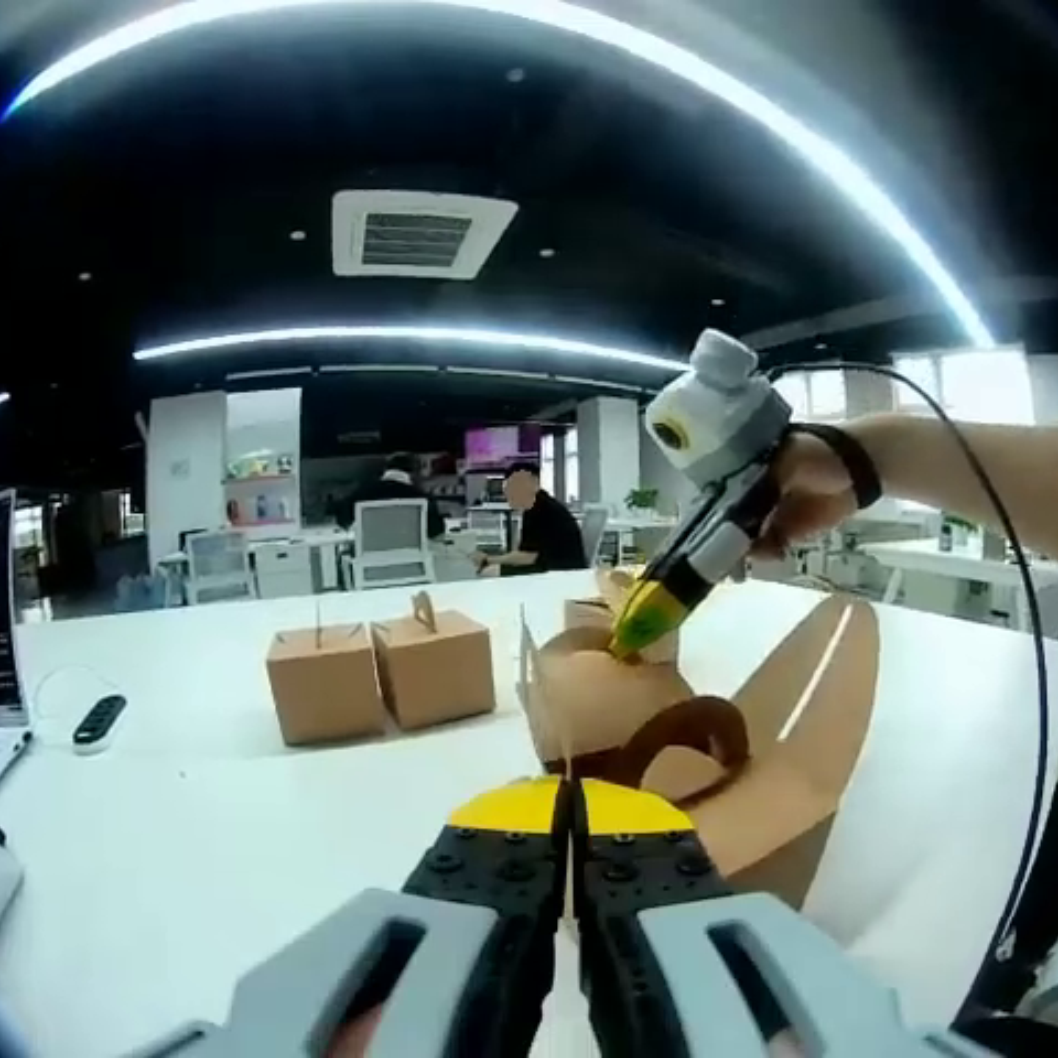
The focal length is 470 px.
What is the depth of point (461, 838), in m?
0.081
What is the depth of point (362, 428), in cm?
497.1
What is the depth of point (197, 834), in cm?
20.4
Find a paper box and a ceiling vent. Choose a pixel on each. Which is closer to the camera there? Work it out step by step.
Paper box: pixel (430, 655), depth ≈ 39.6 cm
Ceiling vent: pixel (386, 232), depth ≈ 186.5 cm
Comparison: 39.6 < 186.5
Closer to the camera: paper box
